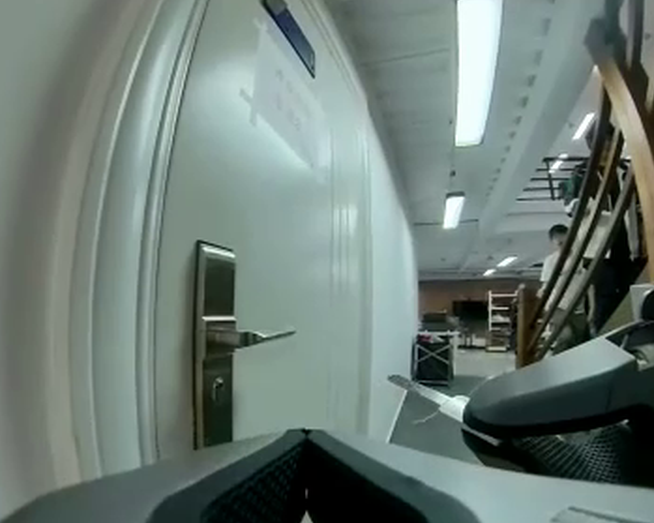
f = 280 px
**Estimate how far the spot at (491, 257) lies from the lock plate at (214, 345) in the physical scene. No need to be exact.**
439 centimeters

**Which is at less depth: the lock plate at (214, 345) or the spot at (98, 439)?**
the spot at (98, 439)

**Give me the range from the camera to the spot at (343, 291). No need to be exact.**
90 centimeters

**Guess how far the spot at (235, 87) is from the lens. No need to be exact.**
43 centimeters

**camera to the spot at (208, 188) distance pls
No need to be exact.**
38 centimeters

**Is the distance from the camera to the spot at (482, 261) greater than the distance to the spot at (233, 117)?**
yes

**I want to know how far the spot at (491, 257) is from the camera. No need to be exact.**
390 centimeters

